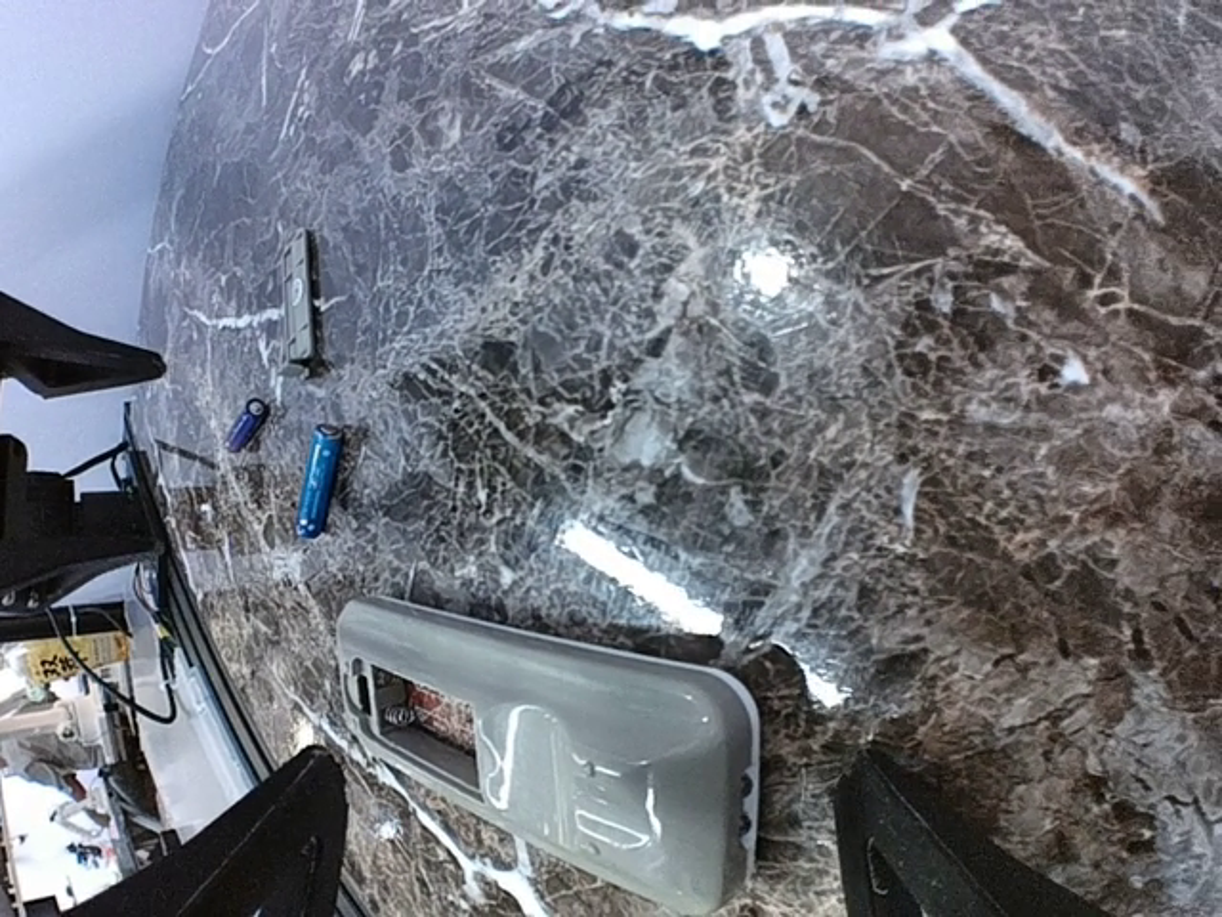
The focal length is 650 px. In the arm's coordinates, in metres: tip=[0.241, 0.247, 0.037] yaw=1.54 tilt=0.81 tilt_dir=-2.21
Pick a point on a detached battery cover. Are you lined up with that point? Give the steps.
Detached battery cover: pixel (617, 759)
Spot straight below the gripper: (638, 766)
Error right in the image ≈ -0.004 m
Error up in the image ≈ 0.000 m
Image right, in the arm's axes = (cos(yaw), sin(yaw)) = (cos(1.54), sin(1.54)) = (0.031, 1.000)
Image up, in the arm's axes = (-sin(yaw), cos(yaw)) = (-1.000, 0.031)
Move = error right × image right + error up × image up = -0.004 × (0.031, 1.000) + 0.000 × (-1.000, 0.031) = (0.000, -0.004) m
Target = tip + move = (0.241, 0.247) + (0.000, -0.004) = (0.241, 0.243) m
Length of the move = √(0.000² + (-0.004)²) = 0.004 m
Lined up (within 0.02 m)? 0.004 < 0.02, so yes
